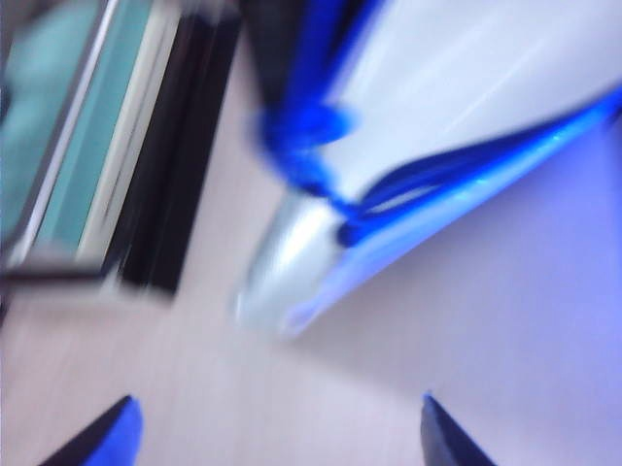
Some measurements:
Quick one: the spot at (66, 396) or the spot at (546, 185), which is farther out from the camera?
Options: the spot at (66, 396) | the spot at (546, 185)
the spot at (66, 396)
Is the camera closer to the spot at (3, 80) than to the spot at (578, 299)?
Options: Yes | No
No
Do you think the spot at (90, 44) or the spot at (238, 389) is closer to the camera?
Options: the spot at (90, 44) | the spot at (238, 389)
the spot at (238, 389)
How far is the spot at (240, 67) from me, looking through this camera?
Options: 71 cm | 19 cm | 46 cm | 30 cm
46 cm
